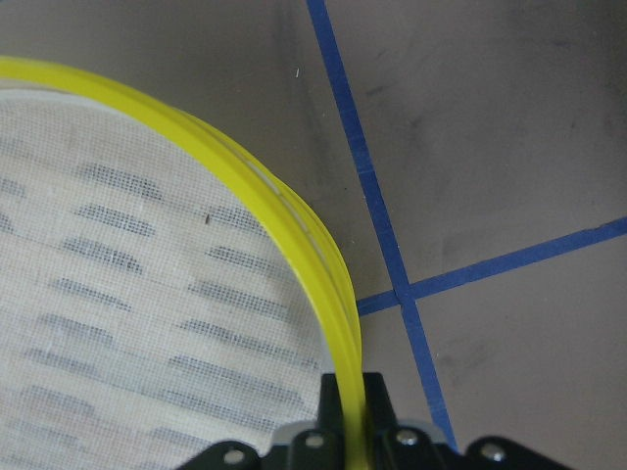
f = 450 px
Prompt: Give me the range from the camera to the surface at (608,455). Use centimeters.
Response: 27.9cm

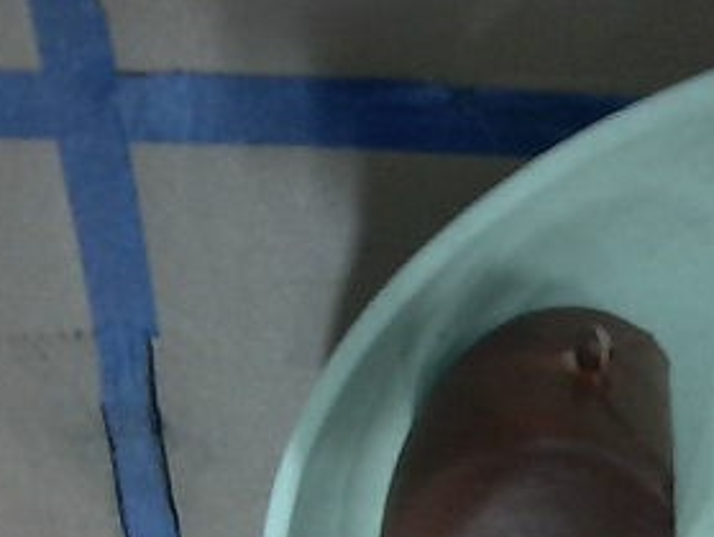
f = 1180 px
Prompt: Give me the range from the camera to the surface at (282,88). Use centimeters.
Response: 16.2cm

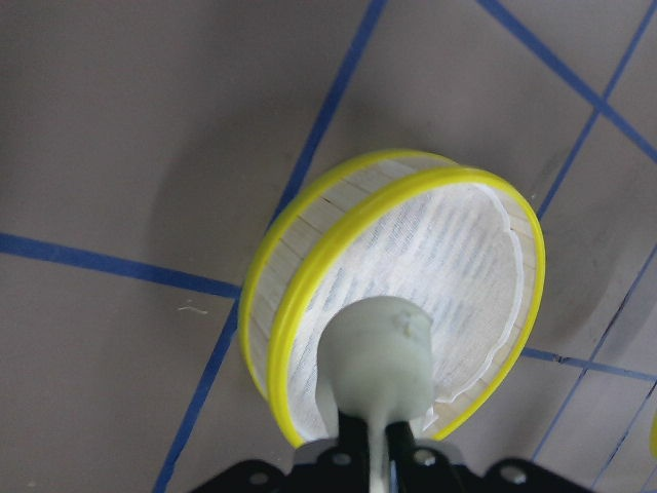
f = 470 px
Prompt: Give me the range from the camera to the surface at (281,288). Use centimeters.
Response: 26.6cm

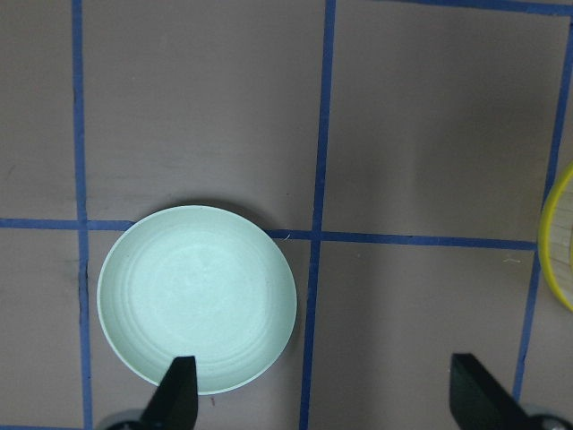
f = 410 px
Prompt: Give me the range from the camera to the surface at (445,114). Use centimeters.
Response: 43.2cm

